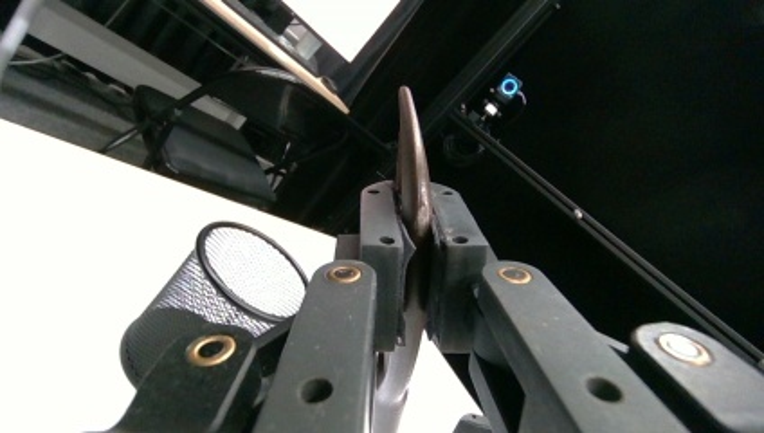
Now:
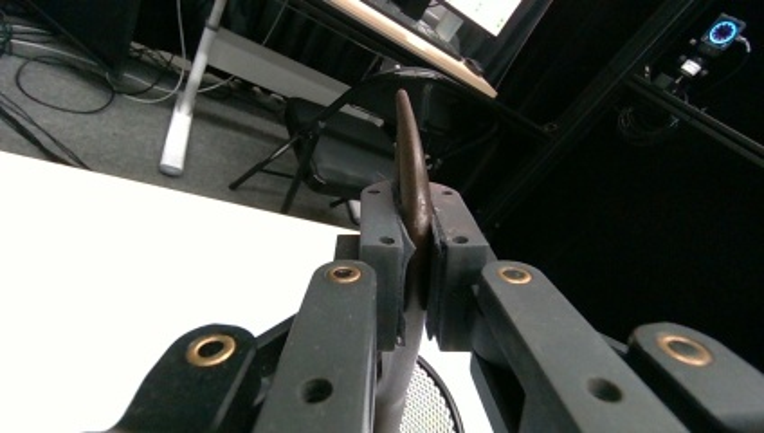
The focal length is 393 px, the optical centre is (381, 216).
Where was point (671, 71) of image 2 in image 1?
[478, 110]
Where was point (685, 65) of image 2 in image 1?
[487, 107]
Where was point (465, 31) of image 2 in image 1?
[323, 54]
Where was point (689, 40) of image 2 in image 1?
[489, 89]
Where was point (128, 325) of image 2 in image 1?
out of view
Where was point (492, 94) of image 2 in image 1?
[345, 111]
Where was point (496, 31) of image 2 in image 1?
[350, 58]
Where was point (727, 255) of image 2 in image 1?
[512, 249]
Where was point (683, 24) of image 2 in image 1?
[486, 76]
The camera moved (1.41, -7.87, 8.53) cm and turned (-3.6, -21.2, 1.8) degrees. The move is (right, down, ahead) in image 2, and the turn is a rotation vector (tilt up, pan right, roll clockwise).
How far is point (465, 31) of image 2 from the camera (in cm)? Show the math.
Match in image 1: (323, 54)
Lens distortion: small
With the camera's turn undone = (323, 54) rotated by (3.6, 21.2, -1.8) degrees = (465, 22)
Shift in y = 22 - 31 = -9 px, too small to triangulate
Depth by eye ≈ 152.5 cm
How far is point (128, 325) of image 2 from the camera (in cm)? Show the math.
Match in image 1: out of view, so can't triangulate
Depth by eye ≈ 25.3 cm
